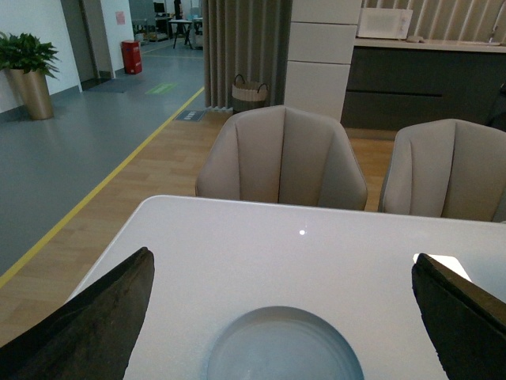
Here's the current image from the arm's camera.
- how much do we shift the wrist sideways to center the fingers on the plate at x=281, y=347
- 1.3 in right.
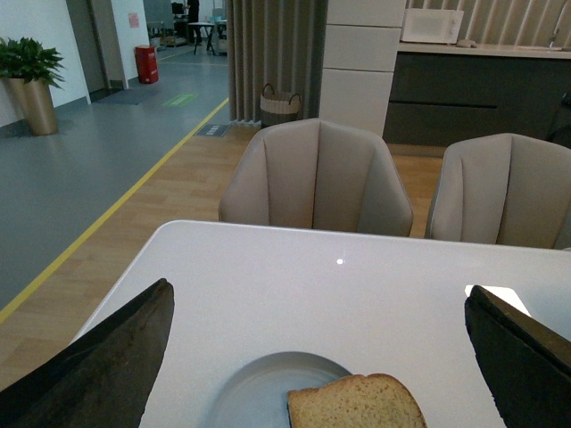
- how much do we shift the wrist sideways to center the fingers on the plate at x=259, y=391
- 1.6 in left.
